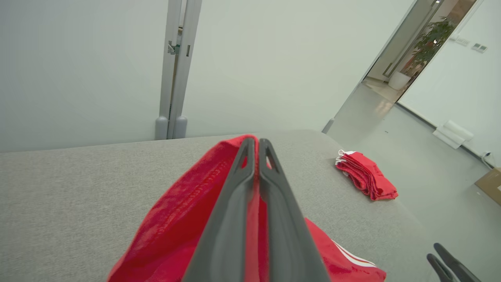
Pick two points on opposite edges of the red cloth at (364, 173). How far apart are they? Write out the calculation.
Physical size: about 18.0 cm
Opposite edges: (342, 151), (388, 198)
Apparent size = sqrt((388 - 342)^2 + (198 - 151)^2) = 66 px
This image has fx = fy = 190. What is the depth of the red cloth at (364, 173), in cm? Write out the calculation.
Distance = focal length * physical size / apparent size = 190 * 18.0 / 66 = 51.8 cm
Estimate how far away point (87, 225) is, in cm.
24.6
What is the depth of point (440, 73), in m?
2.925
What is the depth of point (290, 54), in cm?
75.9
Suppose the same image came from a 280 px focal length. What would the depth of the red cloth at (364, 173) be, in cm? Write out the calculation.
Distance = focal length * physical size / apparent size = 280 * 18.0 / 66 = 76.4 cm
